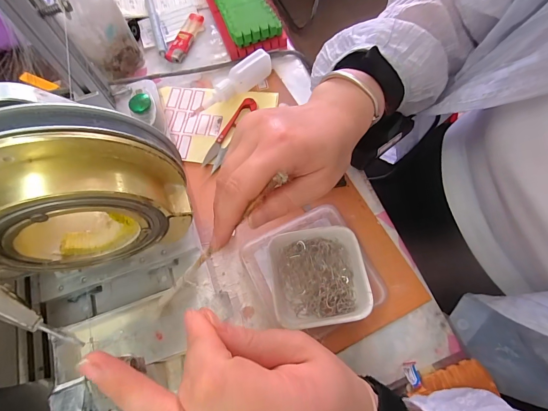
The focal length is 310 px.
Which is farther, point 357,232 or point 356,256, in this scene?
point 357,232

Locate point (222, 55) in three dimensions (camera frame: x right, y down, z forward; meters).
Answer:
(-0.069, -0.201, 0.418)

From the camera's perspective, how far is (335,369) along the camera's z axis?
0.160 m

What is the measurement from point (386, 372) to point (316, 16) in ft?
4.401

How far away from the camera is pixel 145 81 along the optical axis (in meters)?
0.381

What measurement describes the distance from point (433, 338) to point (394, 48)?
0.827ft

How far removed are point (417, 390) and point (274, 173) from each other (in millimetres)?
217

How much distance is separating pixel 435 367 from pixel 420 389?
2.4cm

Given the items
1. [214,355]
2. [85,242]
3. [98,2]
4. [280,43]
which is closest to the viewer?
[214,355]

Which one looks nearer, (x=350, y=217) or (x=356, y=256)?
(x=356, y=256)

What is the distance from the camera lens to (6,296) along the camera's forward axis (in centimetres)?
14.0

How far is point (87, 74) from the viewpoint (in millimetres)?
313

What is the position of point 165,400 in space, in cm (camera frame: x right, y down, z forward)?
(-4.7, 8.5, 13.8)

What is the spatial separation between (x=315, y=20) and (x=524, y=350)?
131.2 centimetres

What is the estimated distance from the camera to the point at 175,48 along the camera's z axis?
0.419 metres

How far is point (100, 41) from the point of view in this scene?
36.1 centimetres

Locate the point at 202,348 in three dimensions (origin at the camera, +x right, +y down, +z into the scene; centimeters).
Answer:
(-3.1, 6.1, 13.5)

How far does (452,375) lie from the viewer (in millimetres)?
258

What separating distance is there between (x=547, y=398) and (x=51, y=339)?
1.471 feet

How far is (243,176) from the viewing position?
7.78 inches

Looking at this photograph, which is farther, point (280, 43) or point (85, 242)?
point (280, 43)

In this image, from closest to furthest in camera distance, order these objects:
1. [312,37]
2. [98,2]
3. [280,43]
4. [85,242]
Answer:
[85,242] → [98,2] → [280,43] → [312,37]

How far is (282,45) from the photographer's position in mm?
415
